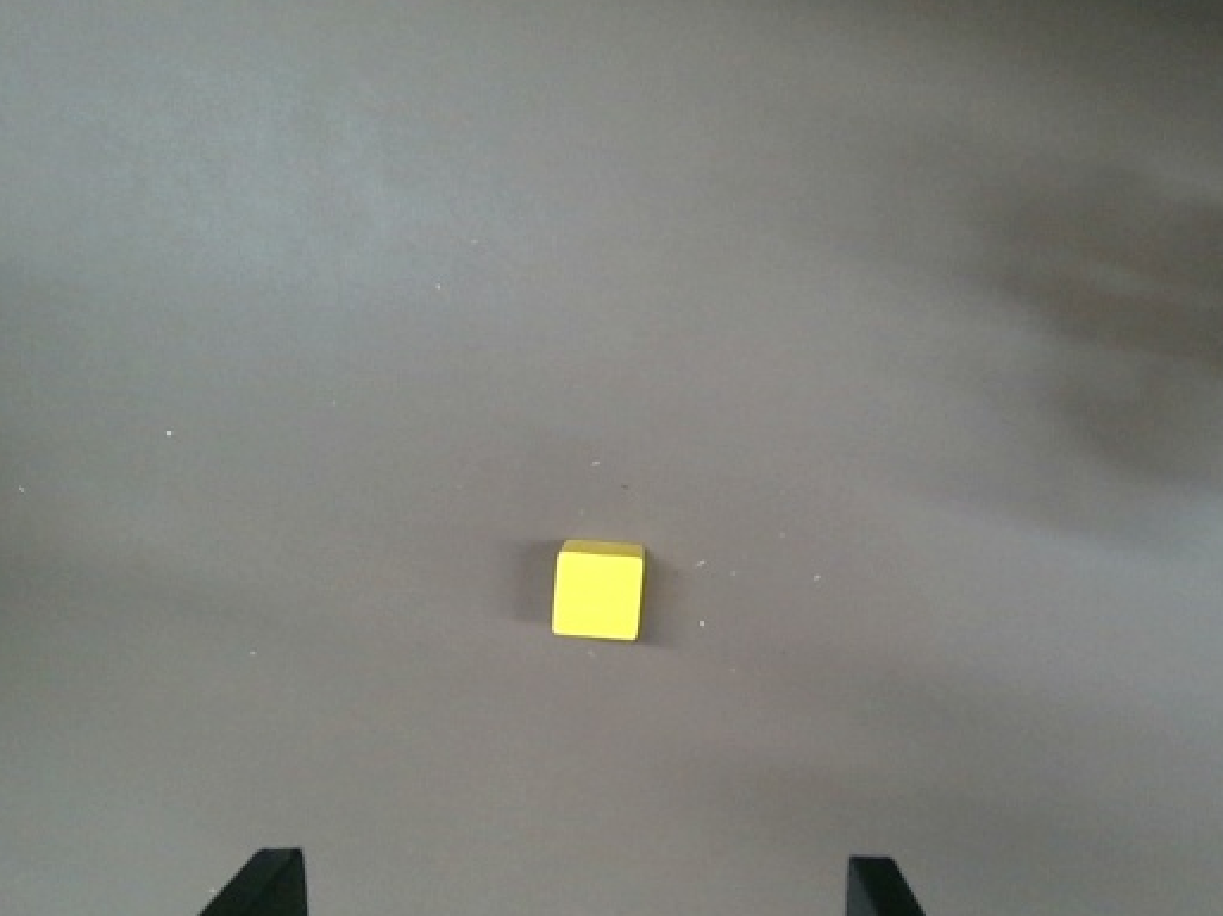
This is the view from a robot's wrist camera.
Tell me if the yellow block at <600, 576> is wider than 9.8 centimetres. No
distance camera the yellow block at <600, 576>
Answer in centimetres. 52.9 centimetres
